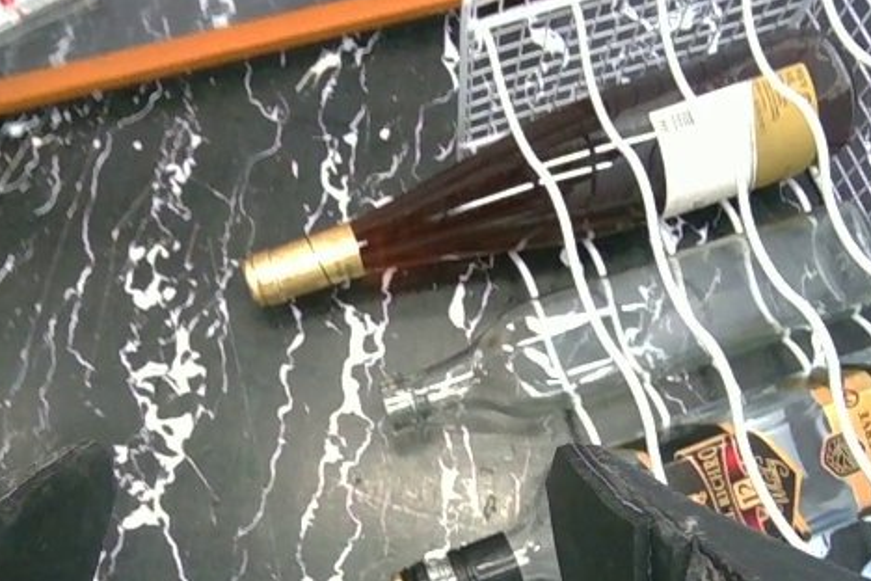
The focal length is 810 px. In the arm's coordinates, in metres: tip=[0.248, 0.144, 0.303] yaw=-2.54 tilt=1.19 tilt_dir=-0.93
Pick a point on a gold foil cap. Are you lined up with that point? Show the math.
Gold foil cap: pixel (315, 263)
Spot straight below the gripper: (402, 563)
Gap right in the image ≈ -0.043 m
Gap up in the image ≈ 0.155 m
Image right, in the arm's axes = (cos(yaw), sin(yaw)) = (cos(-2.54), sin(-2.54)) = (-0.824, -0.566)
Image up, in the arm's axes = (-sin(yaw), cos(yaw)) = (0.566, -0.824)
Move = gap right × image right + gap up × image up = -0.043 × (-0.824, -0.566) + 0.155 × (0.566, -0.824) = (0.123, -0.103) m
Goal = tip + move = (0.248, 0.144) + (0.123, -0.103) = (0.371, 0.041) m
Length of the move = √(0.123² + (-0.103)²) = 0.160 m
Lined up (within 0.02 m)? 0.160 ≥ 0.02, so no
